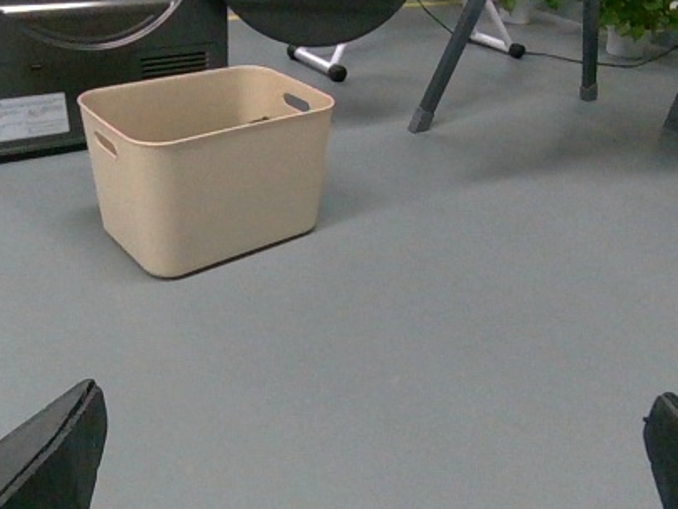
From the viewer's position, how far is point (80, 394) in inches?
3.62

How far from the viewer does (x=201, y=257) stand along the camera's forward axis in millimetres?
1086

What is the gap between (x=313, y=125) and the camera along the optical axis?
3.651 feet

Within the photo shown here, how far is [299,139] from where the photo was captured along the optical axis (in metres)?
1.105

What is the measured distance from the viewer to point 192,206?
1.027 meters

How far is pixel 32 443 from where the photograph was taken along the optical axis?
80mm
